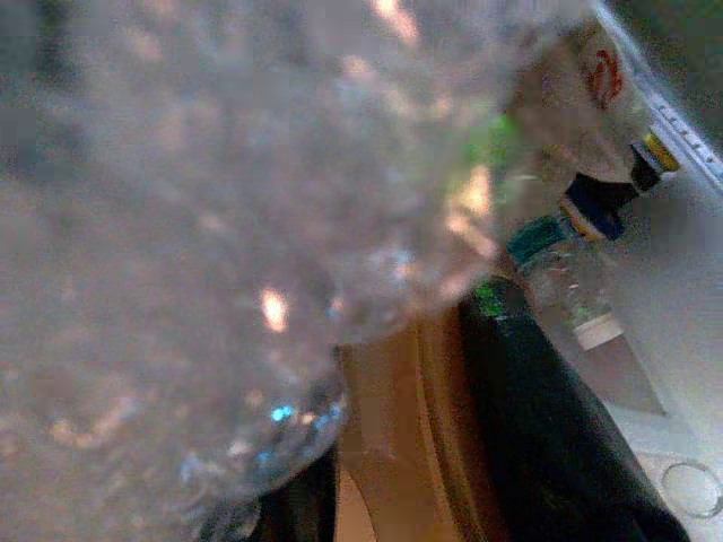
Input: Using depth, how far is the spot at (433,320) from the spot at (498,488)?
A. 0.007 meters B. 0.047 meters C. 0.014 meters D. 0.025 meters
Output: D.
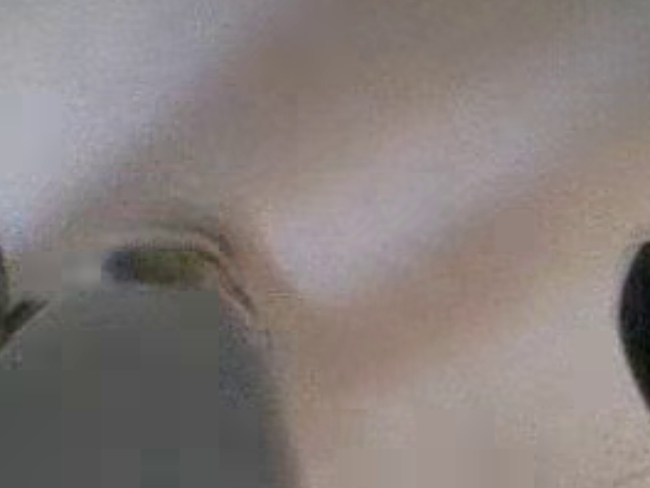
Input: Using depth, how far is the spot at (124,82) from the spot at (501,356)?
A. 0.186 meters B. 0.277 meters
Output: B.
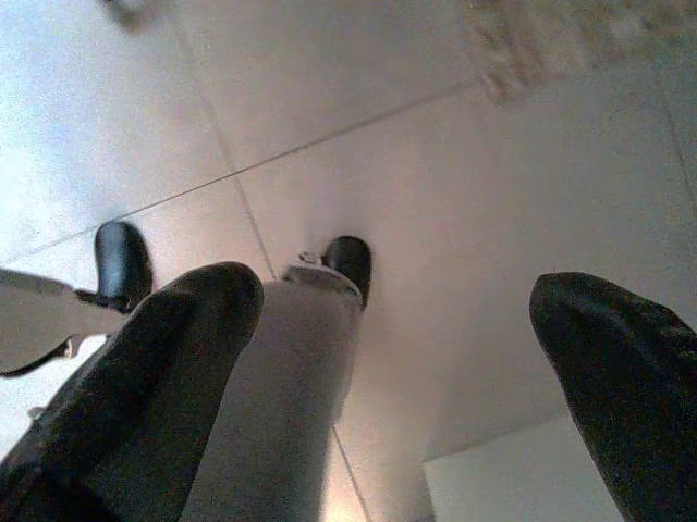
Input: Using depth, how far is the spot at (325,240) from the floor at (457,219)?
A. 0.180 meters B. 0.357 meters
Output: A.
